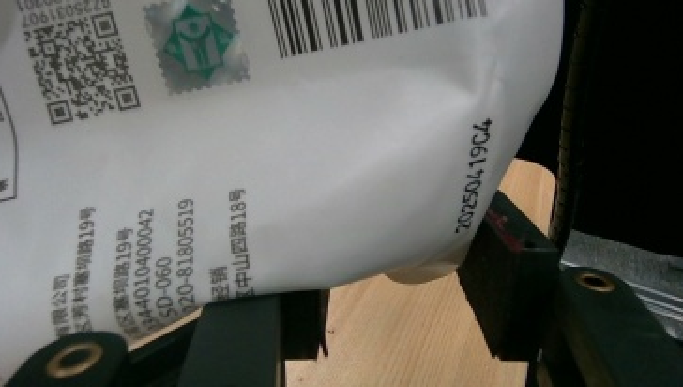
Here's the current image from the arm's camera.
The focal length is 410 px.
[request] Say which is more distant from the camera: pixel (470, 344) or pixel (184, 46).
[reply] pixel (470, 344)
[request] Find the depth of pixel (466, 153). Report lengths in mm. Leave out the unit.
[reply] 62
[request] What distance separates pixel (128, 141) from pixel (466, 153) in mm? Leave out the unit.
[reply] 53
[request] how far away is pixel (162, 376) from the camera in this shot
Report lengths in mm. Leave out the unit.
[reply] 62
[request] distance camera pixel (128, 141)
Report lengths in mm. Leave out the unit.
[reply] 66
